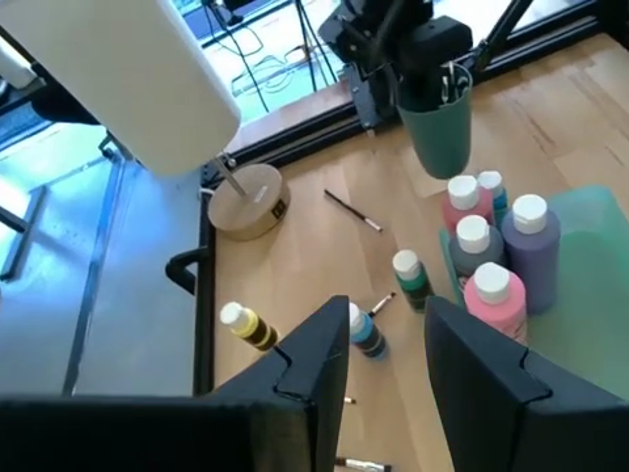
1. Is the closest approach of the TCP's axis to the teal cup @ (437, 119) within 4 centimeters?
no
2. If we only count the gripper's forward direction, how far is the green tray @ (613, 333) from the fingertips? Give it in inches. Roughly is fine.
It's 11 inches.
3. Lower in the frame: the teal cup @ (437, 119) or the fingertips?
The fingertips are lower in the frame.
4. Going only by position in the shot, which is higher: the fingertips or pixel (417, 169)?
In the shot, pixel (417, 169) appears higher than the fingertips.
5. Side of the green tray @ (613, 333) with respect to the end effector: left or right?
Looks like right.
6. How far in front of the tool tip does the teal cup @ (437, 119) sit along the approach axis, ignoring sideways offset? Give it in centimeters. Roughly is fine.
Approx. 37 centimeters.
